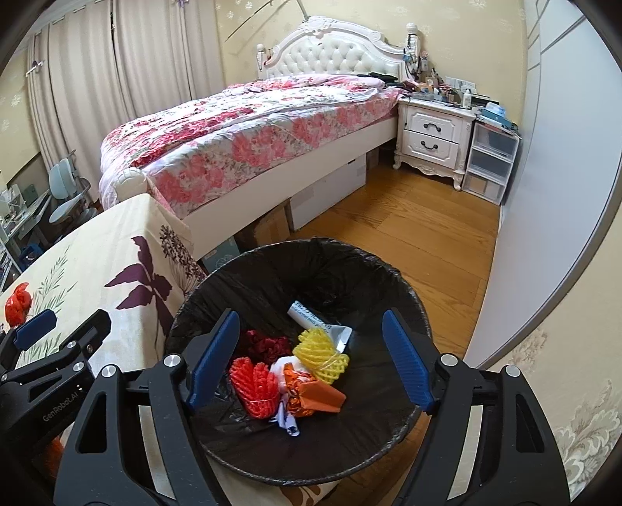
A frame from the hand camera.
In three-dimensional space, how far apart are the black plastic bag seen at (x=393, y=273) and the white tube-like wrapper seen at (x=311, y=320)? Report lengths in cm.
Estimated: 12.1 centimeters.
Say whether the orange paper scrap seen at (x=319, y=397) is located less than 40 centimeters from the camera that shot this.
yes
Which is farther out, the white tube-like wrapper seen at (x=311, y=320) or the pink floral quilt seen at (x=249, y=129)?
The pink floral quilt, it's more distant.
